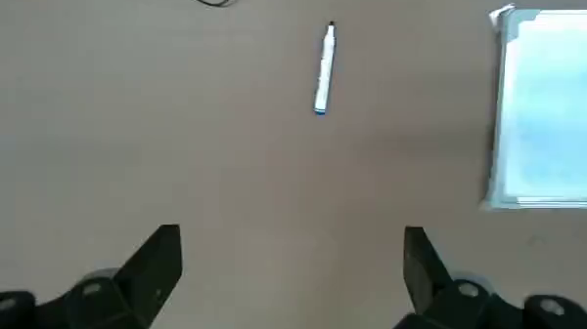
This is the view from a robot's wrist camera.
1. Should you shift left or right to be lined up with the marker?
right
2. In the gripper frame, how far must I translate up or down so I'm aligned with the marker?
56 millimeters up
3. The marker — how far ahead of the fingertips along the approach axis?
around 412 millimeters
